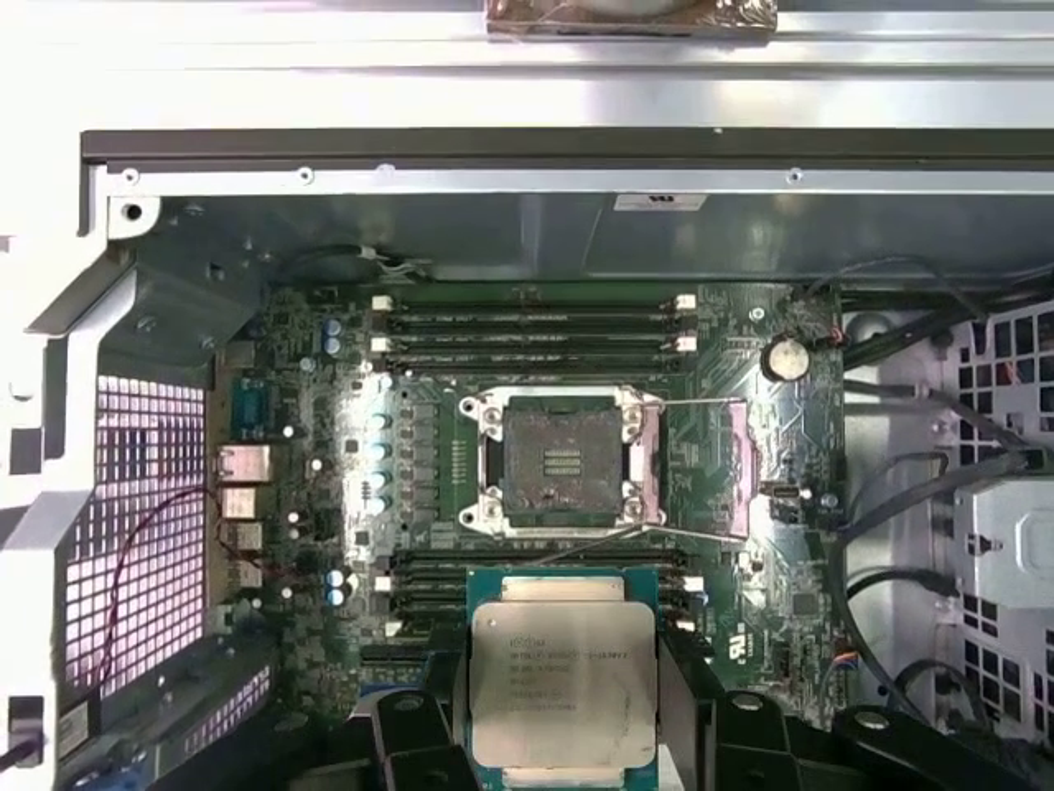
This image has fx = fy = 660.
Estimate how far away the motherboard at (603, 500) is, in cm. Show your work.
Physical size: about 30.1 cm
Edge pixels: (225, 502), (842, 500)
Size in pixels = sqrt((842 - 225)^2 + (502 - 500)^2) = 617 px
Depth = focal length * physical size / size in pixels = 660 * 30.1 / 617 = 32.2 cm
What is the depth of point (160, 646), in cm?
25.6
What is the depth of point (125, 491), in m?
0.23
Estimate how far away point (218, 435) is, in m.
0.31
